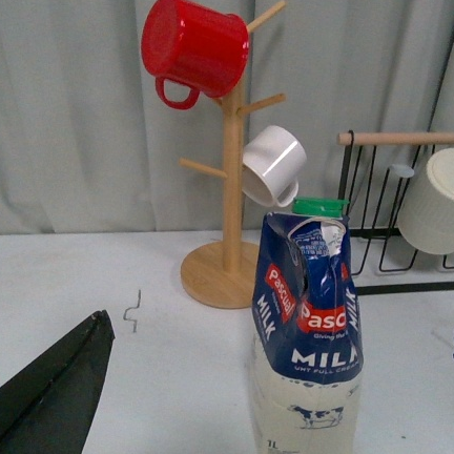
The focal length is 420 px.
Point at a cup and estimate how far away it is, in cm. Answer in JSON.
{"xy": [193, 44], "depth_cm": 32.6}
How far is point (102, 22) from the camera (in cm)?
43.2
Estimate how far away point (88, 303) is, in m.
0.48
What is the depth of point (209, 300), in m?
0.47
